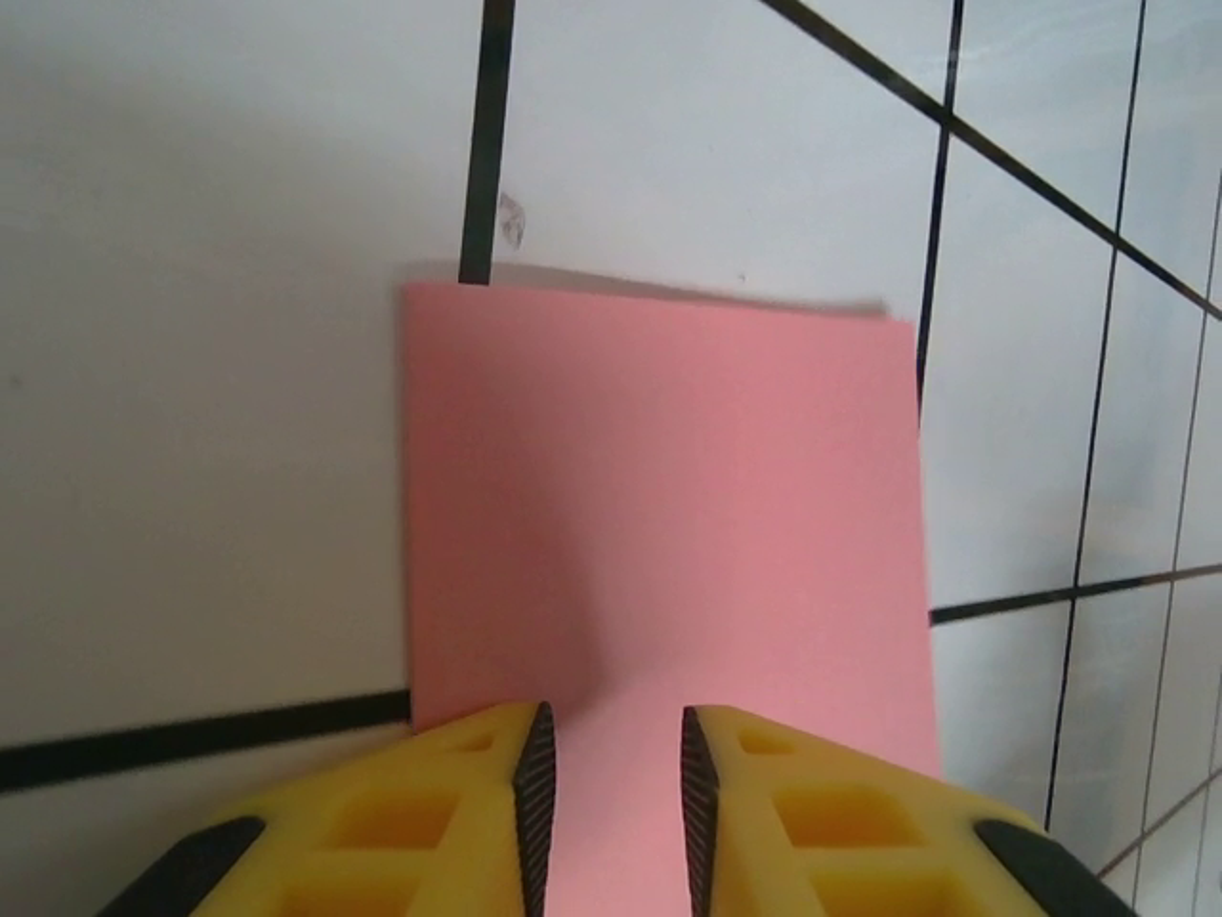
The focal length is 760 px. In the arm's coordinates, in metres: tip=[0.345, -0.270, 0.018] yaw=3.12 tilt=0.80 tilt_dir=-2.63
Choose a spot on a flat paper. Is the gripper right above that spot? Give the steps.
Flat paper: at (659, 497)
Where the gripper would land: (578, 717)
Gap right in the picture ≈ 0.013 m
Gap up in the picture ≈ 0.028 m
Picture right, in the arm's axes = (cos(yaw), sin(yaw)) = (cos(3.12), sin(3.12)) = (-1.000, 0.022)
Picture up, in the arm's axes = (-sin(yaw), cos(yaw)) = (-0.022, -1.000)
Move = gap right * picture right + gap up * picture up = 0.013 * (-1.000, 0.022) + 0.028 * (-0.022, -1.000) = (-0.014, -0.028) m
Target = tip + move = (0.345, -0.270) + (-0.014, -0.028) = (0.331, -0.298) m
Length of the move = sqrt((-0.014)^2 + (-0.028)^2) = 0.031 m
Lined up (within 0.02 m)? 0.031 >= 0.02, so no
